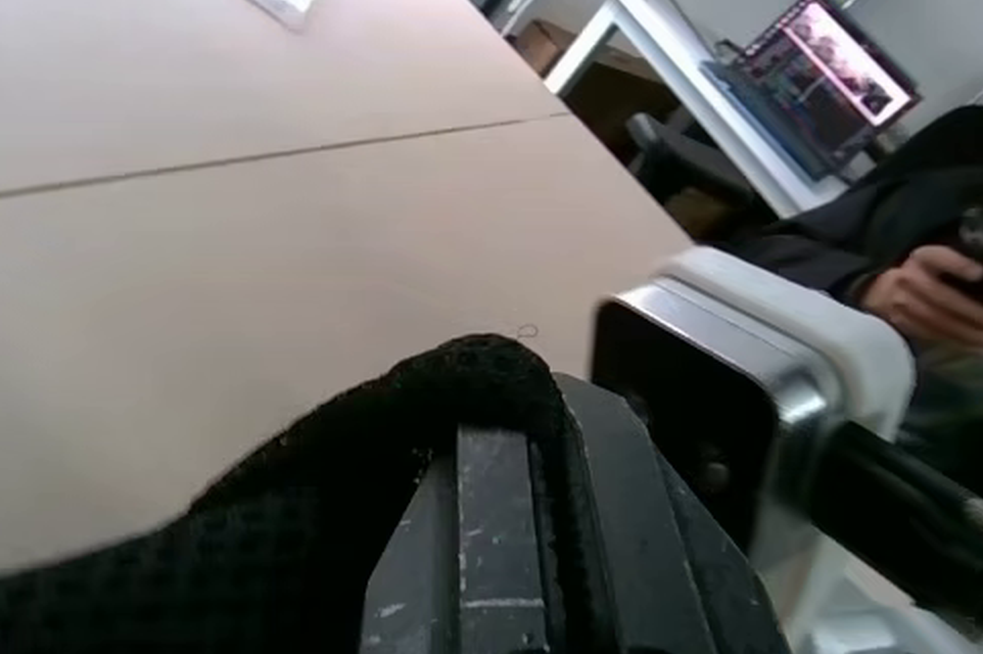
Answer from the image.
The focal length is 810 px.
From the image, the width of the laptop located at (812, 82) is estimated at 0.29 m.
Relative to the camera, the laptop located at (812, 82) sits at a depth of 1.48 m.
